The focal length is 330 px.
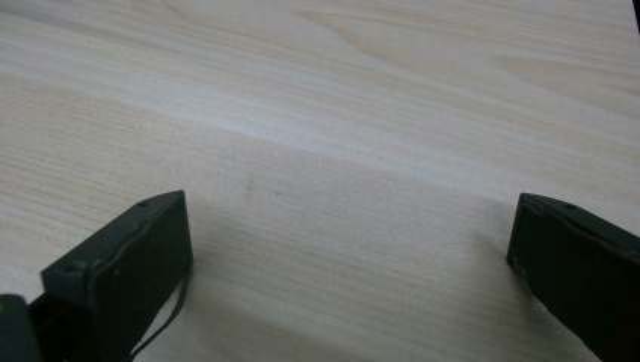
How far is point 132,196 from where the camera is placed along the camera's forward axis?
4.15 inches

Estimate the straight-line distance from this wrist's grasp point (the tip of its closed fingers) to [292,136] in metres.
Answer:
0.029

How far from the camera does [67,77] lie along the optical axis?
129 mm

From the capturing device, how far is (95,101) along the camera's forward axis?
124 millimetres

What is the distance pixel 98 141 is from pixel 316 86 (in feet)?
0.265

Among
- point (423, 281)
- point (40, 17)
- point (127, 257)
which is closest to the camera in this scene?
point (127, 257)

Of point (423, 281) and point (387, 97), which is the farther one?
point (387, 97)

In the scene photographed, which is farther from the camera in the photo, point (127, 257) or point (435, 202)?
point (435, 202)

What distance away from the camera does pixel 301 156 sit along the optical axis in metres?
0.112

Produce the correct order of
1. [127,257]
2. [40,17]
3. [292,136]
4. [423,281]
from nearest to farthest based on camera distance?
[127,257] → [423,281] → [292,136] → [40,17]

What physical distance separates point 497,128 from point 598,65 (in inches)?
2.28

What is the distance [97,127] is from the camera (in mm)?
118

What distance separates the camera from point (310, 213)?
0.103m

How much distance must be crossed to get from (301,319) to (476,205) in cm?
6.4

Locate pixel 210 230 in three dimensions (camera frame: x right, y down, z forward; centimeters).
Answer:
(-3.3, 1.5, 10.0)

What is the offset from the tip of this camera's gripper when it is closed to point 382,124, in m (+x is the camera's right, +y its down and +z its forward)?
(0.014, -0.027, 0.006)

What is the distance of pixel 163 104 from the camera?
0.123 metres

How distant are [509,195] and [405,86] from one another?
54mm

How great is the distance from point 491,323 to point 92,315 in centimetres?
9.1

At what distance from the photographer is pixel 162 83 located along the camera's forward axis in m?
0.127

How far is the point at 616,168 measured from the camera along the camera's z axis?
0.109m

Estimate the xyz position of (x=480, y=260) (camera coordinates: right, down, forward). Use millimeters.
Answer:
(47, 23, 96)

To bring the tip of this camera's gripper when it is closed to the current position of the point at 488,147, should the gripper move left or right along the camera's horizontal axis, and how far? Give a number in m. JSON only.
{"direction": "right", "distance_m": 0.050}

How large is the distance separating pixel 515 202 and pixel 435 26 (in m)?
0.085

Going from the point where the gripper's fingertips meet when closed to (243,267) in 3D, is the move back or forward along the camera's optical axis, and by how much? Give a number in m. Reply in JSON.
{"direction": "back", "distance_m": 0.017}

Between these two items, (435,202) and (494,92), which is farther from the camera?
(494,92)

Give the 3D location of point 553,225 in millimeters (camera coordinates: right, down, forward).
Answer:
(50, 10, 70)
